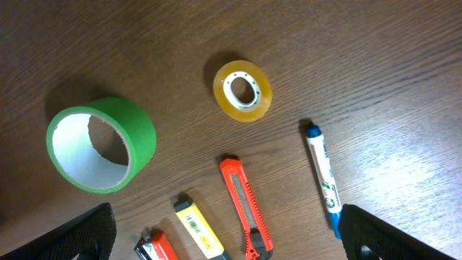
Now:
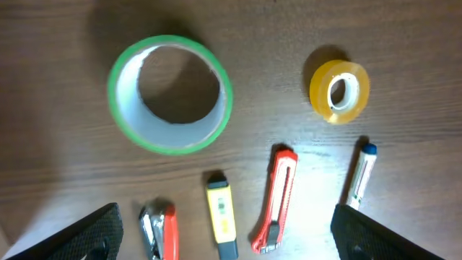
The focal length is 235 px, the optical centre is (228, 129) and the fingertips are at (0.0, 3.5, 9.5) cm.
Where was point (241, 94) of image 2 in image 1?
[166, 124]
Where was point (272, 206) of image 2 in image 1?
[244, 214]
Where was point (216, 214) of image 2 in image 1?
[192, 232]
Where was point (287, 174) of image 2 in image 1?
[240, 181]
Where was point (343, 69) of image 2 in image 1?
[227, 71]
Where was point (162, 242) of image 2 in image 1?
out of view
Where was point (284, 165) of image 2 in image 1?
[233, 173]
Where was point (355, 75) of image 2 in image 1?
[243, 70]
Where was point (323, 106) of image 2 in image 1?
[233, 109]
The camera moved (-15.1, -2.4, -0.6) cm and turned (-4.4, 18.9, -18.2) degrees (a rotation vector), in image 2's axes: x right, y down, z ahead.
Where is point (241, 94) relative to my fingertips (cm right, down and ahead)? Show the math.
In image 1: (166, 124)
Lens distortion: small
With the camera's turn undone = (166, 124) rotated by (4.4, -18.9, 18.2) degrees = (81, 68)
Parallax in x = 81 - 241 = -160 px
Pixels from centre = 81 - 228 = -147 px
Depth = (focal length · move right - pixels from centre · move ahead) / parallax = (235 · (-15.1) - (-147) · (-0.6)) / (-160) = (-3548.5 - 88.2) / (-160) = -3636.7 / (-160) = 22.7 cm
Right of the camera = (x - centre x) · depth / focal length = (241 - 228) · 22.7 / 235 = 1.3 cm
Down from the camera = (y - centre y) · depth / focal length = (94 - 129) · 22.7 / 235 = -3.4 cm
From the fingertips = (right, down, depth) - fingertips = (1.3, -3.4, 22.7) - (0.0, 3.5, 9.5) = (1.3, -6.9, 13.2) cm
Is that point where the fingertips would close? no
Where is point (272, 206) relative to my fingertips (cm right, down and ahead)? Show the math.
In image 1: (244, 214)
Lens distortion: small
With the camera's turn undone = (244, 214) rotated by (4.4, -18.9, 18.2) degrees = (141, 186)
Parallax in x = 141 - 272 = -131 px
Pixels from centre = 141 - 228 = -87 px
Depth = (focal length · move right - pixels from centre · move ahead) / parallax = (235 · (-15.1) - (-87) · (-0.6)) / (-131) = (-3548.5 - 52.2) / (-131) = -3600.7 / (-131) = 27.5 cm
Right of the camera = (x - centre x) · depth / focal length = (272 - 228) · 27.5 / 235 = 5.1 cm
Down from the camera = (y - centre y) · depth / focal length = (206 - 129) · 27.5 / 235 = 9.0 cm
From the fingertips = (right, down, depth) - fingertips = (5.1, 9.0, 27.5) - (0.0, 3.5, 9.5) = (5.1, 5.5, 18.0) cm
Is that point where the fingertips would close? no
